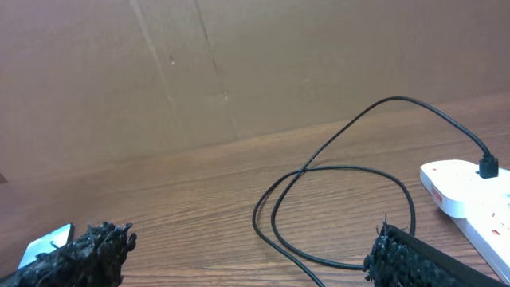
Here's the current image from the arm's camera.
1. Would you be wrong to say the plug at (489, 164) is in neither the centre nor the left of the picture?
no
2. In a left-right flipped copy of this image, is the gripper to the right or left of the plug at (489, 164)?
right
